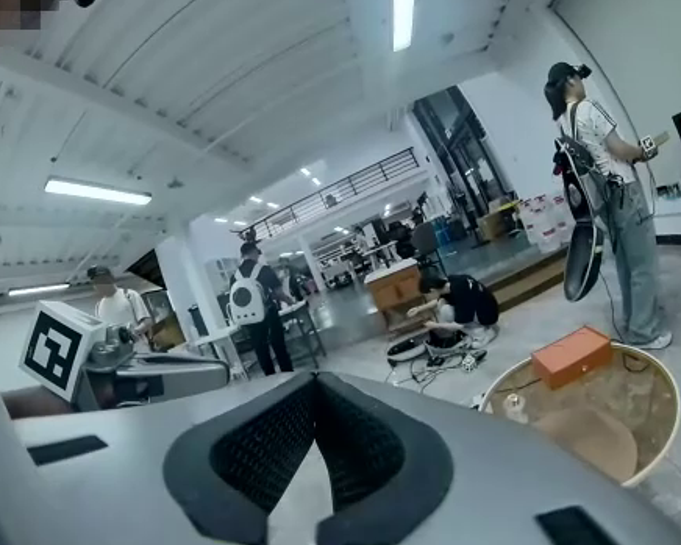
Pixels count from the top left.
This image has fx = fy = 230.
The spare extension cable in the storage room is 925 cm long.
Q: How far does the camera sit from the surface at column 327, row 356?
A: Roughly 3.02 m.
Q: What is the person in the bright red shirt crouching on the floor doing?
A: The crouching person's shirt is black, not red; they're handling things on the floor.
Q: Tell me the distance between the surface at column 136, row 111 and the spot at column 511, row 406.
A: Close to 2.74 m.
Q: In terms of depth, which comes first from the camera: the surface at column 203, row 135 or the surface at column 194, row 170?
A: The surface at column 203, row 135 is closer to the camera.
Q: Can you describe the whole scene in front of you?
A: I'm in a large, bright indoor workspace with a white ceiling, strip lights and a railed upper level at the back. Several people are around: some standing, including two with things on their backs, and one crouching by equipment and cables on the floor. A round table with an orange box on it is to the right, and dark gripper fingers are close to the camera.
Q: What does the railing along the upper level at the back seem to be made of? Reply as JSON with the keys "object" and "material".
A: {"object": "upper-level railing", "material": "metal"}
Q: Seen from the camera, which is farther off, the surface at column 291, row 336 or the spot at column 511, row 406?
A: I'd go with the surface at column 291, row 336.
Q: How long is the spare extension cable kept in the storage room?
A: 925 cm
